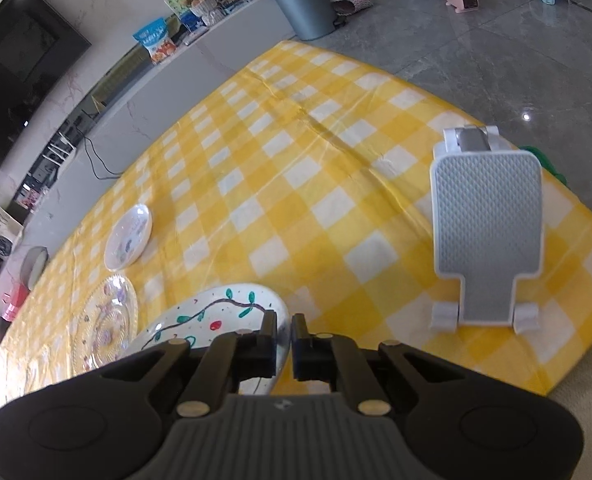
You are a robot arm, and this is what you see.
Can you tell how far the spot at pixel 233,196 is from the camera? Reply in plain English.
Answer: The distance from the camera to the spot at pixel 233,196 is 30 centimeters.
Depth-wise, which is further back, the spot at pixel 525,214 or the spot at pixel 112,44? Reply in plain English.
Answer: Of the spot at pixel 525,214 and the spot at pixel 112,44, the one farther from the camera is the spot at pixel 112,44.
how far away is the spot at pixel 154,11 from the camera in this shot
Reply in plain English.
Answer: Along the camera's viewing axis, the spot at pixel 154,11 is 121 centimeters out.
